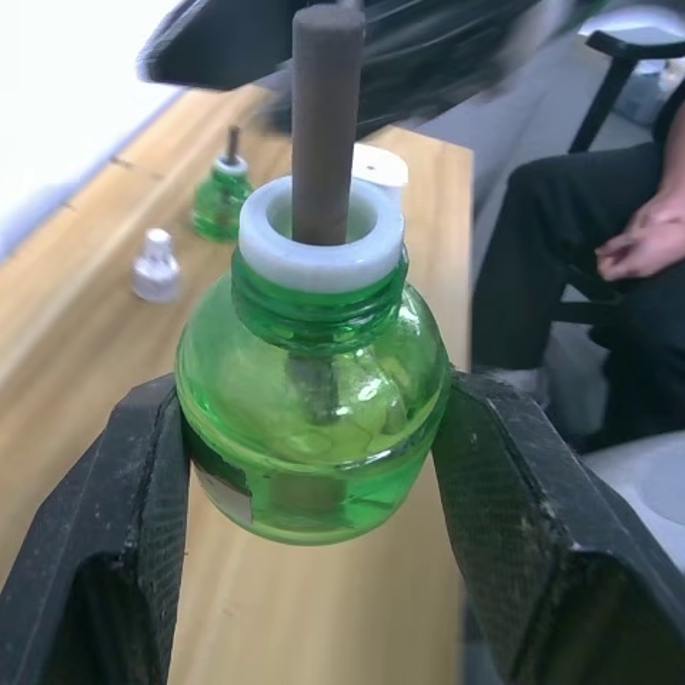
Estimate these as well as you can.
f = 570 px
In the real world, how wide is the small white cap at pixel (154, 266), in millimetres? 27
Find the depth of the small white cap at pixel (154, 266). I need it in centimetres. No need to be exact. 33
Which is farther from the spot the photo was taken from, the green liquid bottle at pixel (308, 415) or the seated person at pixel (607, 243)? seated person
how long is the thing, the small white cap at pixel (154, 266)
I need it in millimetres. 42
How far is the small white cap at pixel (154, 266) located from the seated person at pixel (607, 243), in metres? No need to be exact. 0.82
